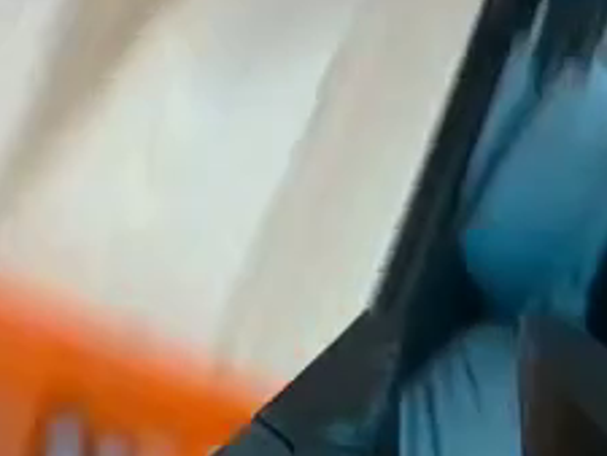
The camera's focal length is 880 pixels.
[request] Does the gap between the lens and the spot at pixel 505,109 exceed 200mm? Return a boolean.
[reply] true
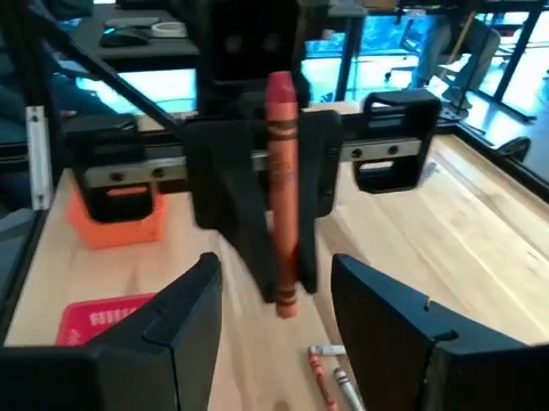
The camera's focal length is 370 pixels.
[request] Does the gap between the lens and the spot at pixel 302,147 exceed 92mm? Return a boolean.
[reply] true
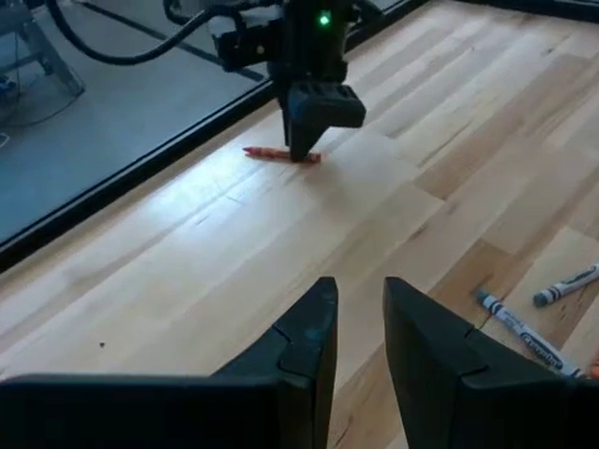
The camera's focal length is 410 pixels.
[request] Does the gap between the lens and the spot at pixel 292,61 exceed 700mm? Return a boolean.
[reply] false
